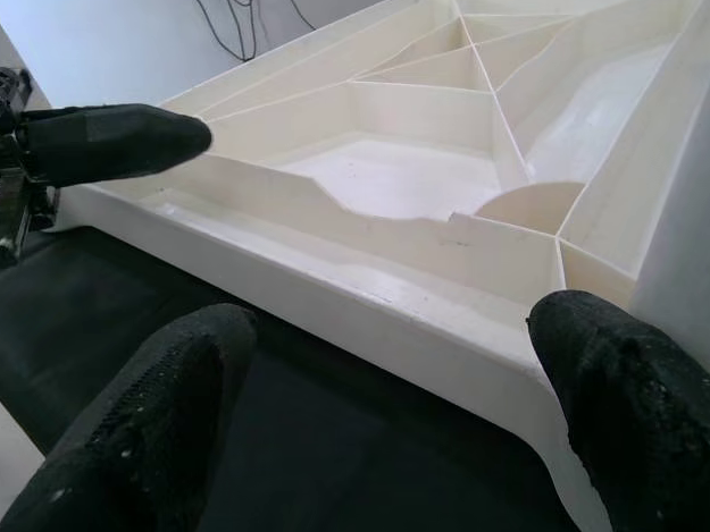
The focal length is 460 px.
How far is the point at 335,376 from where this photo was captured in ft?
0.527

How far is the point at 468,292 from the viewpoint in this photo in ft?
0.483

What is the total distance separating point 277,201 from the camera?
0.195m

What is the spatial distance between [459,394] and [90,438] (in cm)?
9.7

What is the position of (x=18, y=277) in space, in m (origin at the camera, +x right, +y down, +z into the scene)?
(-0.197, 0.007, 0.269)

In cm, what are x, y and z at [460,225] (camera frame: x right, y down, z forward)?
(3.2, -1.2, 14.0)

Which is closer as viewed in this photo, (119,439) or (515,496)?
(119,439)

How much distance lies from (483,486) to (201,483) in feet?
0.282

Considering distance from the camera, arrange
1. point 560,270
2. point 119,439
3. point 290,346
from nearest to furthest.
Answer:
point 119,439 → point 560,270 → point 290,346

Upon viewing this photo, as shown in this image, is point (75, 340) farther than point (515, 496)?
Yes

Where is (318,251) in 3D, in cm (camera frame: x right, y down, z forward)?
(-1.4, -0.6, 18.0)

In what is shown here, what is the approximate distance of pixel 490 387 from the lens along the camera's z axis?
119mm

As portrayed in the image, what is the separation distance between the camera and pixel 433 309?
0.152 metres

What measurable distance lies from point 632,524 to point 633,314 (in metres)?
0.037

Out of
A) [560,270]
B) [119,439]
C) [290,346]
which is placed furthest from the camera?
[290,346]

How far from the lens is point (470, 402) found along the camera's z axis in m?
0.130

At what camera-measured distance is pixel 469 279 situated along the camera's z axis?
14.6 cm

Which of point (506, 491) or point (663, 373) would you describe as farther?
point (506, 491)

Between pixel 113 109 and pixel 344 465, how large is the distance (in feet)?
0.525

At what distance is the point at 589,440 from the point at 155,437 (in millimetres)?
67

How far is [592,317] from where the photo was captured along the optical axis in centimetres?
7.8

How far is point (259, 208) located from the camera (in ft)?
0.665

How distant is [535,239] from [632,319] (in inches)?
2.06
